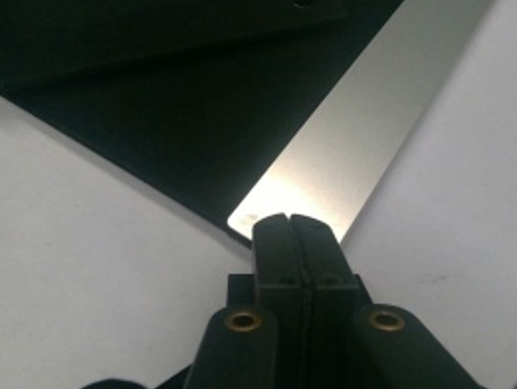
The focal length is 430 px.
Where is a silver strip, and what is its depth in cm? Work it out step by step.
Location: (369, 110)
Edges: (339, 82), (407, 137)
Span in the image = √((407 - 339)² + (137 - 82)²) = 87 px
Actual span ≈ 2.9 cm
Distance = focal length × actual span / span in the image = 430 × 2.9 / 87 = 14.3 cm
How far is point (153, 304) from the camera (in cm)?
10.9
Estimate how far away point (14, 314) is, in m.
0.106
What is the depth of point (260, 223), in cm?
9.5
